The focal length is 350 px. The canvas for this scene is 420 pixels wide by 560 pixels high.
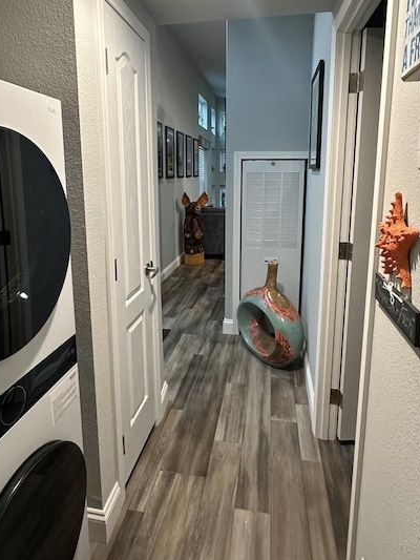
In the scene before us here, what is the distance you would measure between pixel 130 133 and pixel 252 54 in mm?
1705

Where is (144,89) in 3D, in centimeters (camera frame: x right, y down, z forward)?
(-34, -98, 168)

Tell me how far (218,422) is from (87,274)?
1.39 m

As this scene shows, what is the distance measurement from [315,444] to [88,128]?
198 cm

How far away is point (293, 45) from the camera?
2.54 m

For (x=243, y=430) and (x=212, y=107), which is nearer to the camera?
(x=243, y=430)

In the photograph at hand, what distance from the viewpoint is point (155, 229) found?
2.01m

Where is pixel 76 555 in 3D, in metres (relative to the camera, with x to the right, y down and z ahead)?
(-0.44, 0.88, 1.31)

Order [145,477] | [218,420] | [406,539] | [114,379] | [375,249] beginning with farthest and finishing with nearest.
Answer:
[218,420] → [145,477] → [114,379] → [375,249] → [406,539]

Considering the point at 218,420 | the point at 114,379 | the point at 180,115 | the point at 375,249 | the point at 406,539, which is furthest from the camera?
the point at 180,115

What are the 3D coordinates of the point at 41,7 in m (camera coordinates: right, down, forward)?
(-0.56, -0.90, 1.04)

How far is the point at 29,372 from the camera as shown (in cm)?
96

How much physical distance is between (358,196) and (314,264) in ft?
2.39

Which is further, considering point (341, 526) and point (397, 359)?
point (341, 526)

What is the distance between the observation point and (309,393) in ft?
7.99

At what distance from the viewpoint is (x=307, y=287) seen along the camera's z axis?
111 inches

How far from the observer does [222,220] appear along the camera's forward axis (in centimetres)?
574

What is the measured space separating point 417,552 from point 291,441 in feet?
4.44

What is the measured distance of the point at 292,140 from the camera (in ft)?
9.01

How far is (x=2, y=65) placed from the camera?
44.0 inches

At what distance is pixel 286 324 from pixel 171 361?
0.95 metres

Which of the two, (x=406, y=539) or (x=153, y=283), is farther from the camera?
(x=153, y=283)

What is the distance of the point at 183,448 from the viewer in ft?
6.81
